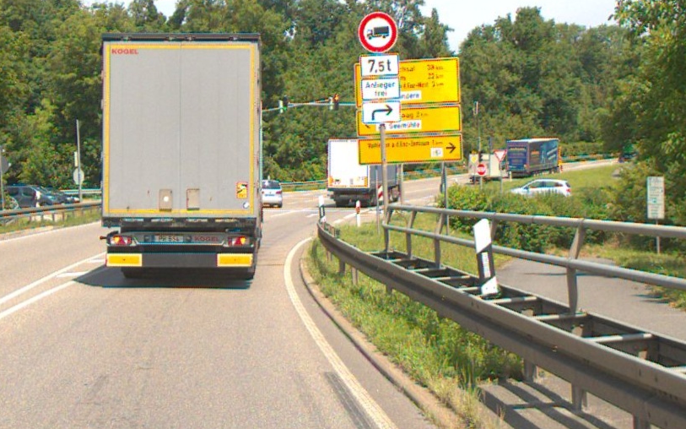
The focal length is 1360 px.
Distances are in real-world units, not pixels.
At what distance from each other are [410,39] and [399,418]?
12.0 m

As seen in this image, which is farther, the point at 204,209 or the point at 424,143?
the point at 424,143

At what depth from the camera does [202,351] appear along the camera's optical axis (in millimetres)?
13323

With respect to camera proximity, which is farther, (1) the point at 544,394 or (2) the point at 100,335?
(2) the point at 100,335

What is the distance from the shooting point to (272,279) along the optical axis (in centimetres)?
2408

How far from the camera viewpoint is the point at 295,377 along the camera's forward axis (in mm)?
11423

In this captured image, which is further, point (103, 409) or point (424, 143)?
point (424, 143)

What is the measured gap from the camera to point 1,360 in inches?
489

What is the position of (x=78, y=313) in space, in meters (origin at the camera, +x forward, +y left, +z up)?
(17.27, 3.40, -1.21)

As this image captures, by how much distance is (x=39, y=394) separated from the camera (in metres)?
10.2

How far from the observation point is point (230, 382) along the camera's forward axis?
11144mm

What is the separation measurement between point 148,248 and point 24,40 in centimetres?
2938

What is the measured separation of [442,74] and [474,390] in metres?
31.2

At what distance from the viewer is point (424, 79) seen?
39.8 metres

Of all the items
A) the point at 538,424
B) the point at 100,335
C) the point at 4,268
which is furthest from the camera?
the point at 4,268

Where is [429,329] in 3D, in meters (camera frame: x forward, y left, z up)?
(12.47, -0.78, -0.99)

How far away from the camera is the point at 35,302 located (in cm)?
1850

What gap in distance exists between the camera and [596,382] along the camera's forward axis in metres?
7.73

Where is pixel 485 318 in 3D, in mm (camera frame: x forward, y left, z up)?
(10679, -1092, -765)

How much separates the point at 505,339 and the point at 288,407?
5.33 ft

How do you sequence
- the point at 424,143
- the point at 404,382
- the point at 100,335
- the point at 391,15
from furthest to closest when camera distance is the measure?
the point at 424,143 → the point at 391,15 → the point at 100,335 → the point at 404,382

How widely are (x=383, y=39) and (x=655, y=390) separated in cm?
1441

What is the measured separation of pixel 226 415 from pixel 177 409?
0.52 metres
